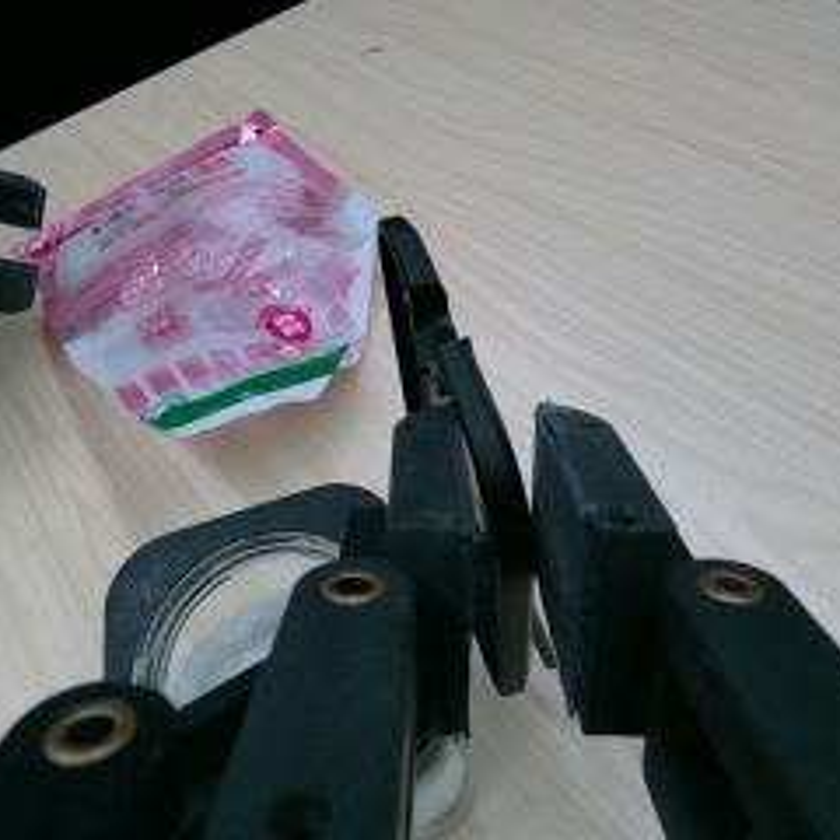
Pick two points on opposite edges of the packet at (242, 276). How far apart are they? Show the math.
Physical size ~ 15.4 cm
Edge pixels: (80, 370), (368, 205)
Size in the image = sqrt((368 - 80)**2 + (370 - 205)**2) = 332 px
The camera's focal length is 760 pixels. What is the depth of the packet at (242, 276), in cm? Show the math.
Depth = focal length * physical size / size in the image = 760 * 15.4 / 332 = 35.3 cm
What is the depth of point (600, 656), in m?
0.080
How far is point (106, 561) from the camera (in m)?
0.288
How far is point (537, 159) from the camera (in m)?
0.409
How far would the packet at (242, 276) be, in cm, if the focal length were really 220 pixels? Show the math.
Depth = focal length * physical size / size in the image = 220 * 15.4 / 332 = 10.2 cm
